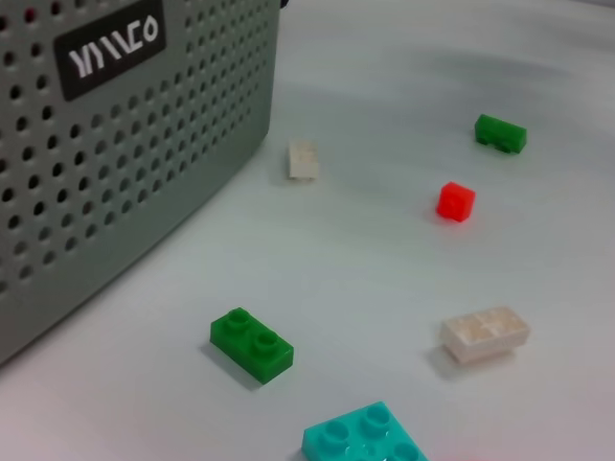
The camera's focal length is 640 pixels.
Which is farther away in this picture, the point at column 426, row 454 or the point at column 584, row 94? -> the point at column 584, row 94
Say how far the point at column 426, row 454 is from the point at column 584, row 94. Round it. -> 40 cm
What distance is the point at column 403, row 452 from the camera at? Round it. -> 21 cm
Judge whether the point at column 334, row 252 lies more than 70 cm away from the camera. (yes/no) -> no
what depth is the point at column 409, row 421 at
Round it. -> 23 cm
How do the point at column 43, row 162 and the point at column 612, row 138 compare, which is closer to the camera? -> the point at column 43, row 162
